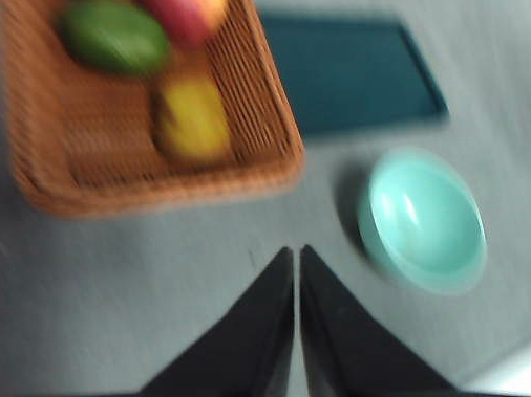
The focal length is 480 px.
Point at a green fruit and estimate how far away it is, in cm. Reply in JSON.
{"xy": [114, 36], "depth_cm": 35.9}
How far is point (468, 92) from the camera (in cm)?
62.6
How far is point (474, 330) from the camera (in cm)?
44.9
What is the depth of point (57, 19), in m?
0.39
